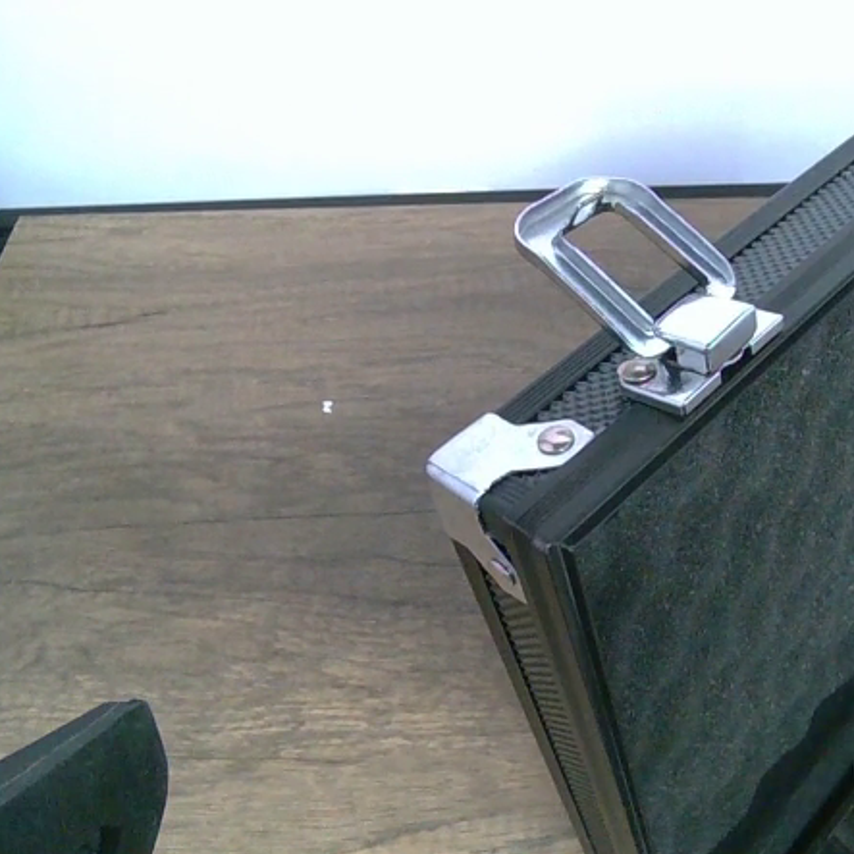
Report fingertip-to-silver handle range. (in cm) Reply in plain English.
8.0 centimetres away.
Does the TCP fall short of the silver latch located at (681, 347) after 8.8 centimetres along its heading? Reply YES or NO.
NO
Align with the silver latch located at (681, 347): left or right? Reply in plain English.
Pretty sure it's right.
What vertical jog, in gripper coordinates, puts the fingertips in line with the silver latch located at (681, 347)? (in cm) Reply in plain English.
Move 4.0 centimetres up.
